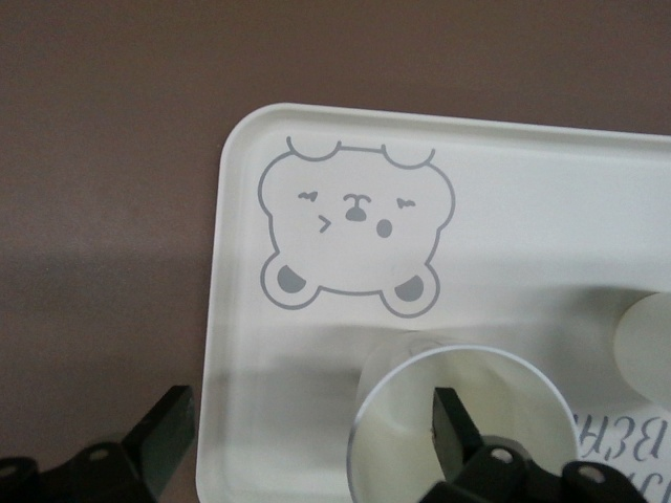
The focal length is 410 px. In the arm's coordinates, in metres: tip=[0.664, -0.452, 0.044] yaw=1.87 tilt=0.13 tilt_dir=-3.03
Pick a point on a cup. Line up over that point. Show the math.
Cup: at (511, 400)
Where the gripper would land: (317, 378)
Gap right in the image ≈ 0.089 m
Gap up in the image ≈ -0.004 m
Image right, in the arm's axes = (cos(yaw), sin(yaw)) = (cos(1.87), sin(1.87)) = (-0.295, 0.956)
Image up, in the arm's axes = (-sin(yaw), cos(yaw)) = (-0.956, -0.295)
Move = gap right * image right + gap up * image up = 0.089 * (-0.295, 0.956) + (-0.004) * (-0.956, -0.295) = (-0.022, 0.086) m
Target = tip + move = (0.664, -0.452) + (-0.022, 0.086) = (0.642, -0.366) m
Distance to move = sqrt((-0.022)^2 + 0.086^2) = 0.089 m
Lined up already (within 0.02 m)? 0.089 >= 0.02, so no
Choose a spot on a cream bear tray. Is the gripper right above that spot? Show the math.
Cream bear tray: at (371, 225)
Where the gripper would land: (317, 378)
Gap right in the image ≈ 0.030 m
Gap up in the image ≈ 0.080 m
Image right, in the arm's axes = (cos(yaw), sin(yaw)) = (cos(1.87), sin(1.87)) = (-0.295, 0.956)
Image up, in the arm's axes = (-sin(yaw), cos(yaw)) = (-0.956, -0.295)
Move = gap right * image right + gap up * image up = 0.030 * (-0.295, 0.956) + 0.080 * (-0.956, -0.295) = (-0.085, 0.005) m
Target = tip + move = (0.664, -0.452) + (-0.085, 0.005) = (0.579, -0.447) m
Distance to move = sqrt((-0.085)^2 + 0.005^2) = 0.085 m
Lined up (within 0.02 m)? 0.085 >= 0.02, so no
